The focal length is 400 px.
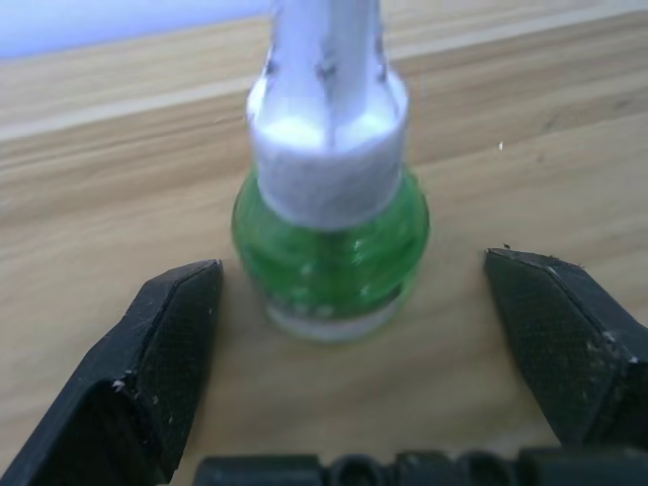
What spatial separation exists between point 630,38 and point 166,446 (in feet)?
0.706

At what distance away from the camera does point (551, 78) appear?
152 millimetres

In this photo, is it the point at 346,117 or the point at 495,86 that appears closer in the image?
the point at 346,117

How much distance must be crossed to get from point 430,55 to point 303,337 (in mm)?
132

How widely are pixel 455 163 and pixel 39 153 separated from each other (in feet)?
0.466

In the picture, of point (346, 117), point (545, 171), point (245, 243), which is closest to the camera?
point (346, 117)

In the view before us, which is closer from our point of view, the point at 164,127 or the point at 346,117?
the point at 346,117

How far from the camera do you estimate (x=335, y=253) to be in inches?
2.98

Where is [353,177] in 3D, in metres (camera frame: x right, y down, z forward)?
(0.005, -0.009, 0.059)

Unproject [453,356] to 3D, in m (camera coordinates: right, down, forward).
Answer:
(0.031, 0.027, 0.094)

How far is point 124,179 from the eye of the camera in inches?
5.14

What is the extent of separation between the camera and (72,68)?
0.564 ft

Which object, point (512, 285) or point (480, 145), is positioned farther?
point (480, 145)

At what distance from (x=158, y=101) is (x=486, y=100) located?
0.405 ft

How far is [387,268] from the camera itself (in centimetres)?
8.3

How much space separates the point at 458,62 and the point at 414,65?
1.9cm

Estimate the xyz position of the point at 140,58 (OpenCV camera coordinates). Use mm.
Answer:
(-79, -80, 174)

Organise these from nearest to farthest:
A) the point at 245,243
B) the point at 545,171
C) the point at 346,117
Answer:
1. the point at 346,117
2. the point at 245,243
3. the point at 545,171

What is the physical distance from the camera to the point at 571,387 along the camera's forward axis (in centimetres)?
6.8

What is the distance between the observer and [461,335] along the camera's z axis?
3.81 inches

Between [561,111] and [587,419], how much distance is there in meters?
0.115

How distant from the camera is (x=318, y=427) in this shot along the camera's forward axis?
0.087 meters

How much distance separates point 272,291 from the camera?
8.6 centimetres
